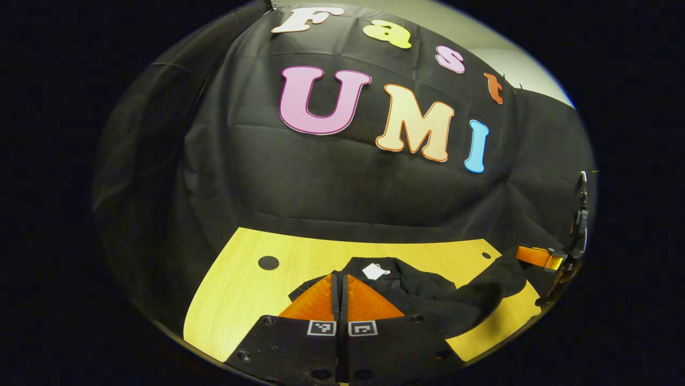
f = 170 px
The estimated depth of point 218,110 from the camera is 441 mm.
The distance from the camera to point 294,168 is 554 mm.
The straight-line distance between point 294,168 and point 257,193 is 184 mm.
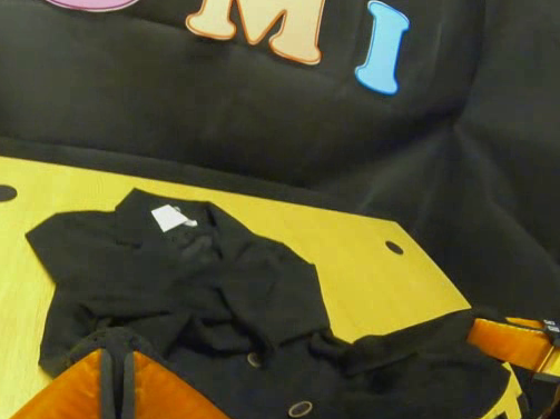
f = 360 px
The estimated depth of point 337,43 from the camera is 779 mm.
The distance from the camera to point 401,312 is 565 mm.
The straight-line distance between point 79,51 and point 208,103 is 309 mm.
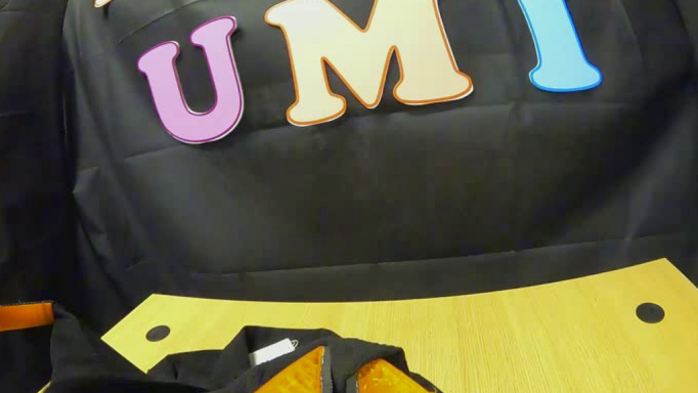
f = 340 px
The estimated depth of point 600,204 from the camera is 594 mm.
The distance from the camera to point 593,385 is 255 mm.
The straight-line distance between point 332,131 and point 528,41 is 448 mm.
